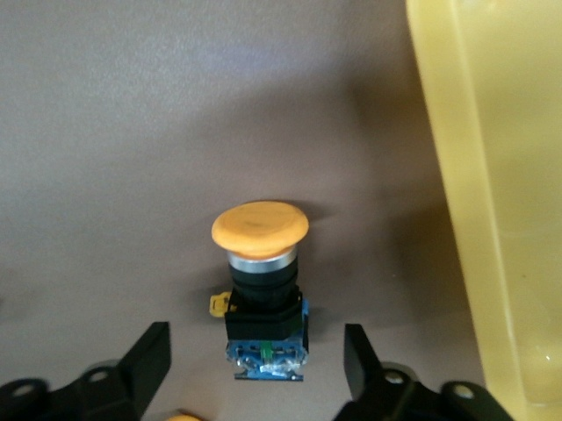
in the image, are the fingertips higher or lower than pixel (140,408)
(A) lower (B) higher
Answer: (B)
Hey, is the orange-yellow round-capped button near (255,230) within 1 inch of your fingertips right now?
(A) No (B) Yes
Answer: (A)
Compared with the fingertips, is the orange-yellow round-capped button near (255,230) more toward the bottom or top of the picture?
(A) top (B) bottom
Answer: (A)
